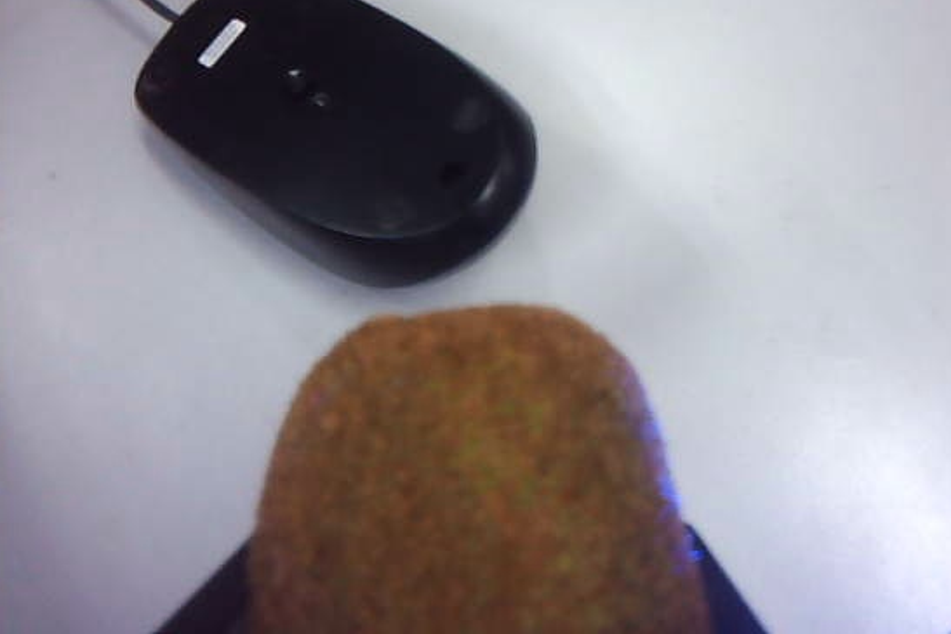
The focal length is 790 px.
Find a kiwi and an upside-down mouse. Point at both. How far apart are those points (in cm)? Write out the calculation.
Kiwi: at (482, 480), depth ≈ 7.3 cm
Upside-down mouse: at (336, 120), depth ≈ 17.1 cm
Difference across the image ≈ 6.1 cm
Depth difference = 17.1 - 7.3 = 9.8 cm
Distance = √(difference across the image² + depth difference²) = √(6.1² + 9.8²) = 11.5 cm
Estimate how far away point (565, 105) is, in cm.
21.6
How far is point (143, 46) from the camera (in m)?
0.231
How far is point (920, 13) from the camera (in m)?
0.221
